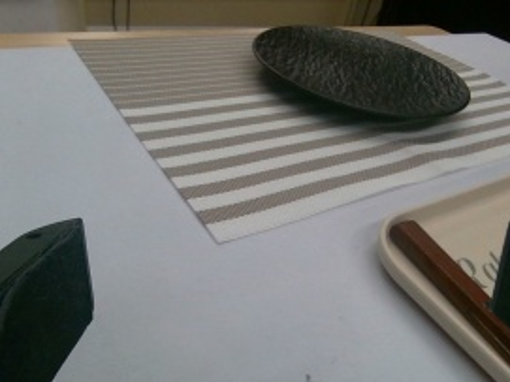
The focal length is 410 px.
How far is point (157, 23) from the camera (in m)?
1.539
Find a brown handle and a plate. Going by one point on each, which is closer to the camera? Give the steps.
Brown handle: at (452, 281), depth ≈ 19.8 cm
Plate: at (362, 70), depth ≈ 41.6 cm
Compare the depths: 19.8 < 41.6
Closer: brown handle
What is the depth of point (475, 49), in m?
0.587
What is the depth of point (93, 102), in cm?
29.8
